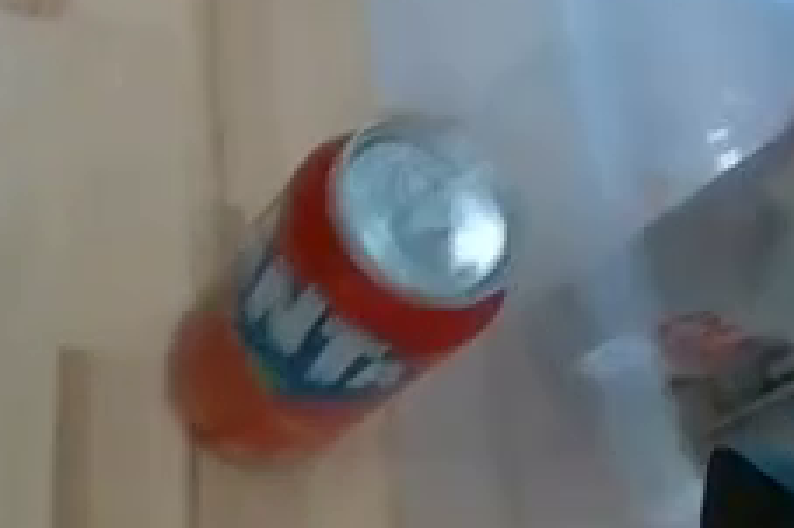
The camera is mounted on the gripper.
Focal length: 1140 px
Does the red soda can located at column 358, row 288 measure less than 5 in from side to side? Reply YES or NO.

YES.

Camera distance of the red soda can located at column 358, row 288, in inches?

11.0

